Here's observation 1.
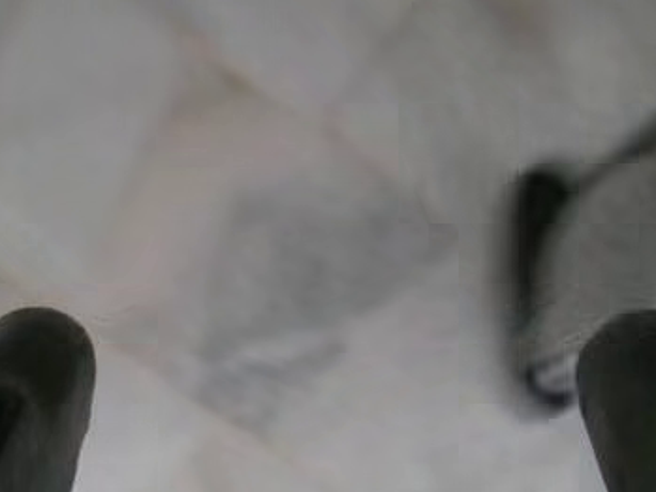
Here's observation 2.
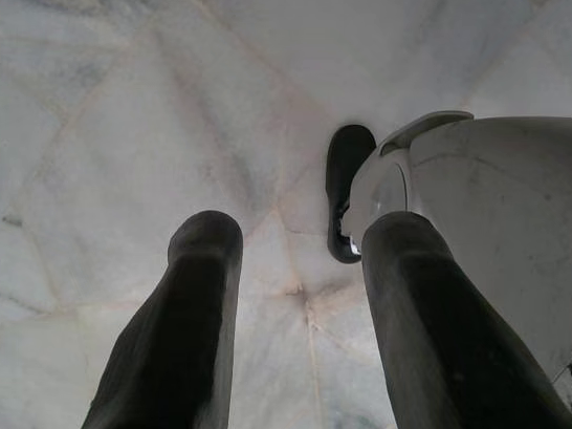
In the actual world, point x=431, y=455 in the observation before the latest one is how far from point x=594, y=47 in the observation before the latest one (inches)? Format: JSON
{"result_in": 13.3}
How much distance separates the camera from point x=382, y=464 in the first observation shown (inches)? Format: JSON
{"result_in": 24.3}
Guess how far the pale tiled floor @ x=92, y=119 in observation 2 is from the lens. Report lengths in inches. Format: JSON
{"result_in": 22.3}
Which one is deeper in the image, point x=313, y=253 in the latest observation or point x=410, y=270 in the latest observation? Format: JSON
{"result": "point x=313, y=253 in the latest observation"}
